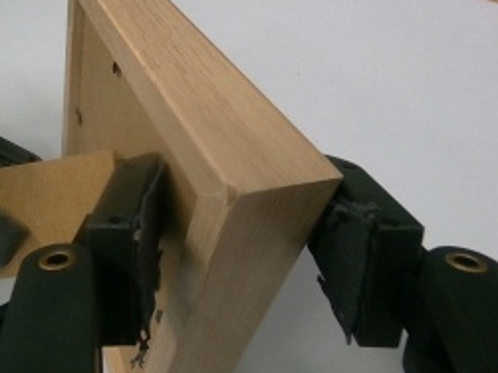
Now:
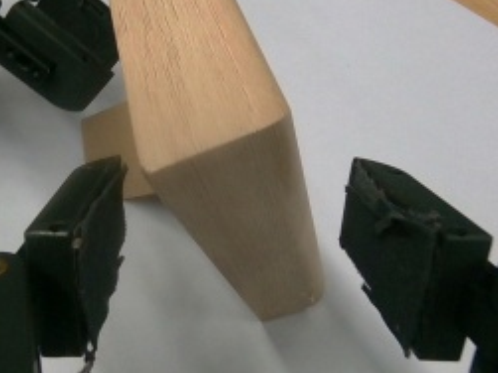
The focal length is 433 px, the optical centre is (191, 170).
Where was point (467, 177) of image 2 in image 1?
[440, 156]
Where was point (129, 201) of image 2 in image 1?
hidden
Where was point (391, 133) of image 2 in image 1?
[353, 131]
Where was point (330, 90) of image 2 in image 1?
[284, 103]
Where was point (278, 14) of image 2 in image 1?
[226, 43]
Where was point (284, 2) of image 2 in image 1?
[231, 30]
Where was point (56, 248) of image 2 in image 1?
on the gripper
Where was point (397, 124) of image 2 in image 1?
[358, 119]
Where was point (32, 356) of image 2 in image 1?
on the gripper
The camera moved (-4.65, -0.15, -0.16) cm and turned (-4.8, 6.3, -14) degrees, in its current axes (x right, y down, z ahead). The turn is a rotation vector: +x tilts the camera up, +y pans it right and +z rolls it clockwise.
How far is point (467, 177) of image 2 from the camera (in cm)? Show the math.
Match in image 1: (440, 156)
Lens distortion: small
With the camera's turn undone = (440, 156) rotated by (4.8, -6.3, 14) degrees = (381, 174)
Disparity in x = 381 - 467 = -86 px
Pixels from centre = 381 - 191 = 190 px
Depth = (focal length * move right - pixels from centre * move ahead) / disparity = (433 * (-4.65) - 190 * (-0.16)) / (-86) = (-2013.45 - (-30.4)) / (-86) = -1983.05 / (-86) = 23.1 cm
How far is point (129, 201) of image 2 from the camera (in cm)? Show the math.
Match in image 1: hidden, so can't triangulate
Depth ≈ 20.3 cm
